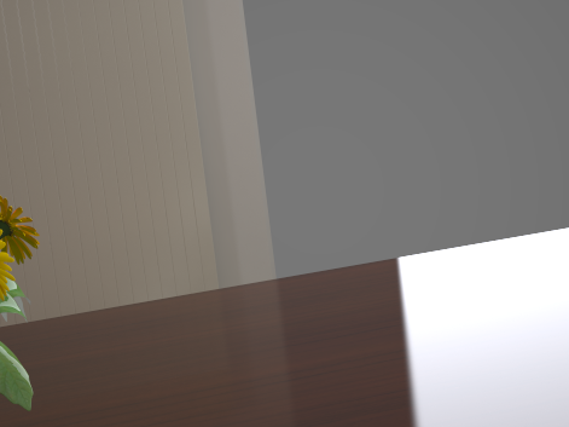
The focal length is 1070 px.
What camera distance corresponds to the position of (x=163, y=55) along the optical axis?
12.3 ft

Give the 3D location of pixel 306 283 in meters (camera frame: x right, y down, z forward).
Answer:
(0.03, 0.09, 1.38)

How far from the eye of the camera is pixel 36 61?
12.0 ft

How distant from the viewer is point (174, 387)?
1.10 m

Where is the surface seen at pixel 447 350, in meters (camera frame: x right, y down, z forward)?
(0.16, 0.14, 1.10)

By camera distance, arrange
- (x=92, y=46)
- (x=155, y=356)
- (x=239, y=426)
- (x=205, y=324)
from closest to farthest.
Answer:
(x=239, y=426) < (x=155, y=356) < (x=205, y=324) < (x=92, y=46)

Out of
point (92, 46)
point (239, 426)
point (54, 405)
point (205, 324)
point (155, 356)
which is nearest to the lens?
point (239, 426)

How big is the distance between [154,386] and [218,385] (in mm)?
68

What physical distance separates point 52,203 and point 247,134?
73 cm

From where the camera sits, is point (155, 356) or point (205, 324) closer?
point (155, 356)

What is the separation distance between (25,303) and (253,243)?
2.71ft

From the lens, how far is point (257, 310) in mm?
1304

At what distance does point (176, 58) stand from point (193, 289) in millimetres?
832

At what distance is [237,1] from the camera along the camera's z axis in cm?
381

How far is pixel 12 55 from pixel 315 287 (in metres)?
2.56

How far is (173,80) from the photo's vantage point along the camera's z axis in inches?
148

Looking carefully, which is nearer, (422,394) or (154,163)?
(422,394)

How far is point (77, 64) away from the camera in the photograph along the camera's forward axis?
3693 mm

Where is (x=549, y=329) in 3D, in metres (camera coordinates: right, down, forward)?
(0.27, 0.12, 1.12)

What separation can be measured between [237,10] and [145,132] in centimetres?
55

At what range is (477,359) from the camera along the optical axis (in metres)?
1.06

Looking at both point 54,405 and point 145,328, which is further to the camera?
point 145,328

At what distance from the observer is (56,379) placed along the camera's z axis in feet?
3.82
